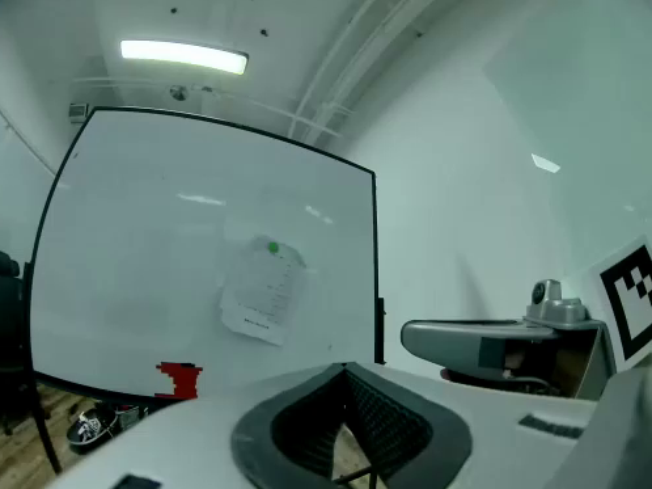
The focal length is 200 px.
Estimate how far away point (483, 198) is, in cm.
81.7
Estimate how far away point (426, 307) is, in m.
1.027
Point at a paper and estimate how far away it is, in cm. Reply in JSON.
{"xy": [263, 286], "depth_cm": 56.8}
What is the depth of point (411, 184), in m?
1.220
